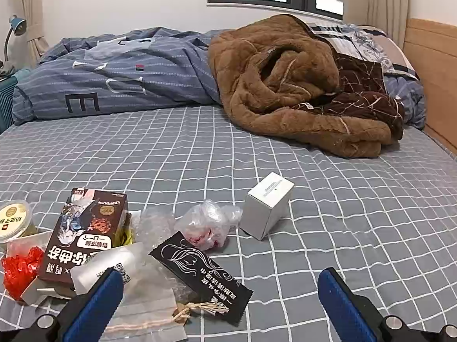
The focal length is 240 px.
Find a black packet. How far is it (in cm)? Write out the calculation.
Location: (187, 261)
Opposite edges: (161, 243), (244, 311)
Apparent size = sqrt((244 - 161)^2 + (311 - 243)^2) = 107 px
True size: about 11.9 cm
Depth = focal length * true size / apparent size = 240 * 11.9 / 107 = 26.7 cm
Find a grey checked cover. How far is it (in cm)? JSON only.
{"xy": [413, 229], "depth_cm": 34.3}
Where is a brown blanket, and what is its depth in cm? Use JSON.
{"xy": [283, 83], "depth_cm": 63.7}
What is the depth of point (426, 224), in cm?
35.0
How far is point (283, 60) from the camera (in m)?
0.63
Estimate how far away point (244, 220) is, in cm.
34.4
